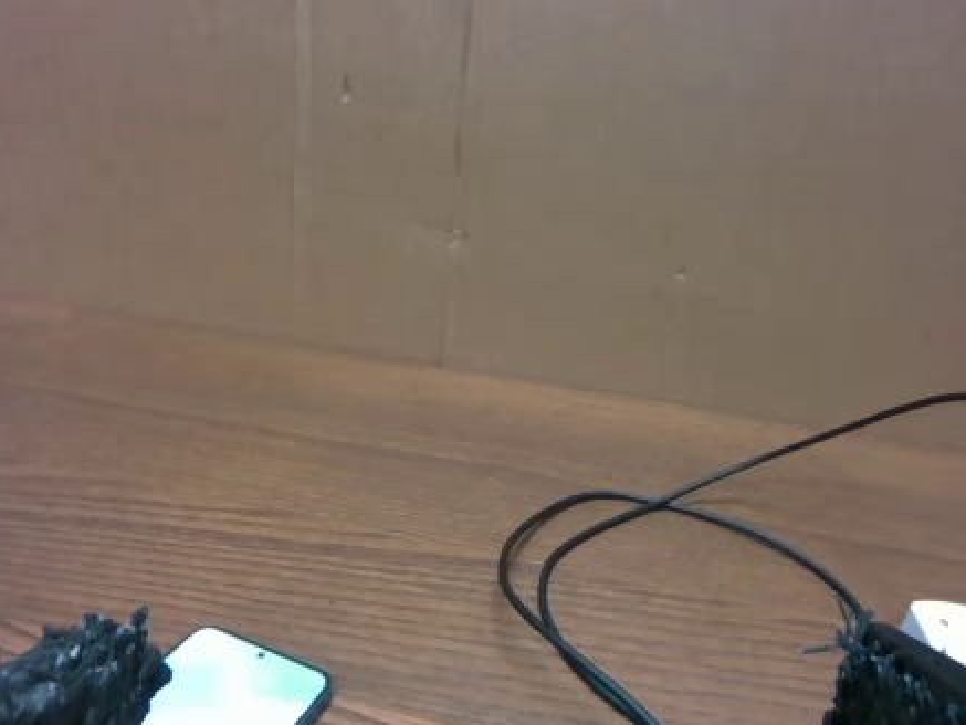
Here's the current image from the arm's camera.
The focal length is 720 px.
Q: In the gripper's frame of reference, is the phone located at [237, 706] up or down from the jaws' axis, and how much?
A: down 0.168 metres
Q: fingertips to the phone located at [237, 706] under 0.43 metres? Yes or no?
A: yes
